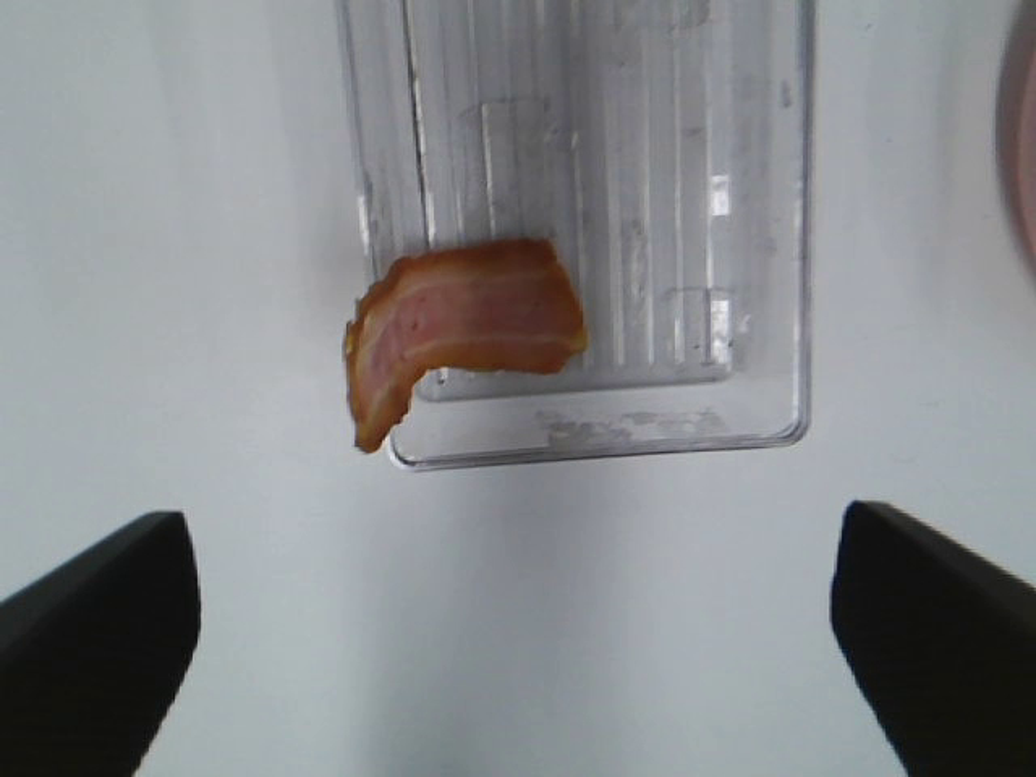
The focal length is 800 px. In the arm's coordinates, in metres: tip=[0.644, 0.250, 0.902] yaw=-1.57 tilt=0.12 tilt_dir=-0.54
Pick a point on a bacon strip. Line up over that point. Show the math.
Bacon strip: pixel (494, 306)
Going straight down, the gripper lands at: (476, 322)
Error right in the image ≈ 0.006 m
Error up in the image ≈ 0.006 m
Image right, in the arm's axes = (cos(yaw), sin(yaw)) = (cos(-1.57), sin(-1.57)) = (0.001, -1.000)
Image up, in the arm's axes = (-sin(yaw), cos(yaw)) = (1.000, 0.001)
Move = error right × image right + error up × image up = 0.006 × (0.001, -1.000) + 0.006 × (1.000, 0.001) = (0.006, -0.006) m
Goal = tip + move = (0.644, 0.250) + (0.006, -0.006) = (0.650, 0.244) m
Distance to move = √(0.006² + (-0.006)²) = 0.008 m
Lined up before moving (within 0.02 m)? 0.008 < 0.02, so yes
